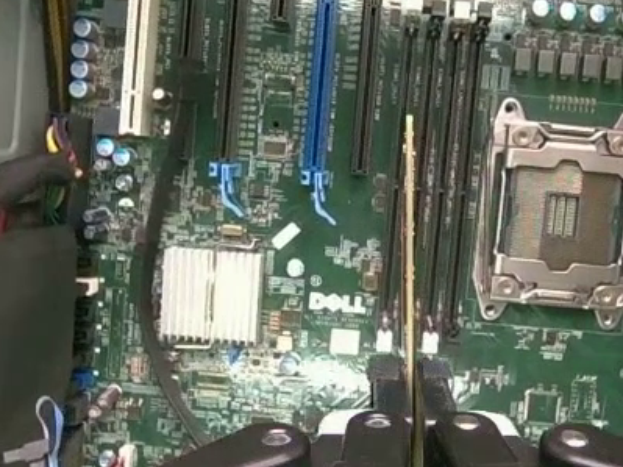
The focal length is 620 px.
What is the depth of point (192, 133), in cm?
28.3
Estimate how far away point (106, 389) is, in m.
0.289
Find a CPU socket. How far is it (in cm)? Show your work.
Position in the image: (562, 186)
Edges: (552, 305), (569, 125)
Apparent size = sqrt((569 - 552)**2 + (305 - 125)**2) = 181 px
Real size ~ 8.3 cm
Distance = focal length * real size / apparent size = 620 * 8.3 / 181 = 28.4 cm
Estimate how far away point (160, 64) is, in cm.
28.2
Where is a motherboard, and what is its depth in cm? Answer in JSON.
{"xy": [350, 10], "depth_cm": 28.2}
